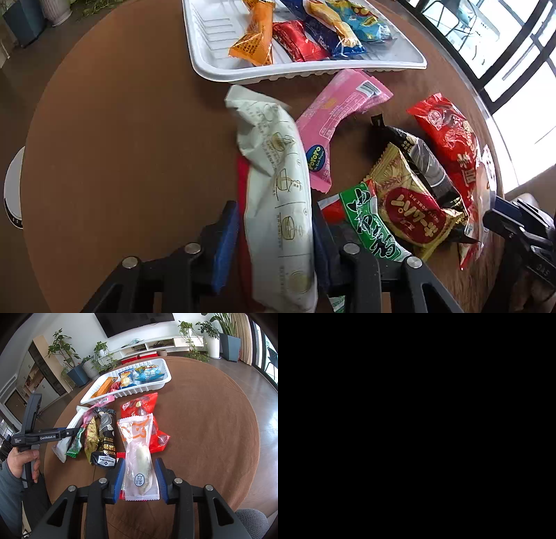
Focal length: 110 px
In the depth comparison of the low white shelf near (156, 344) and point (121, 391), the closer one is point (121, 391).
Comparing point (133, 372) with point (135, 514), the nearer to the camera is point (135, 514).
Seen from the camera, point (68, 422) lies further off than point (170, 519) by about 226 mm.
